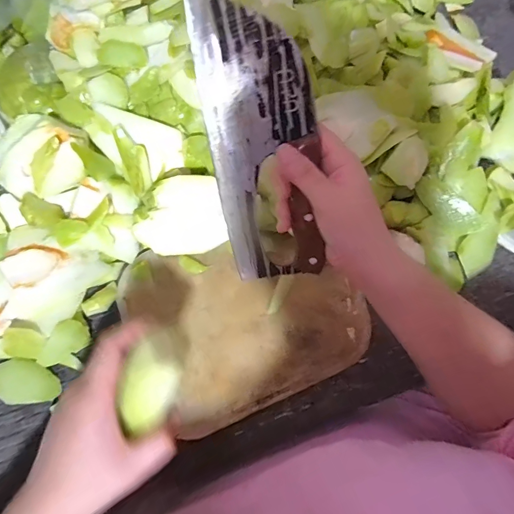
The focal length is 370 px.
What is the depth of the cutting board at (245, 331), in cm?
37.7
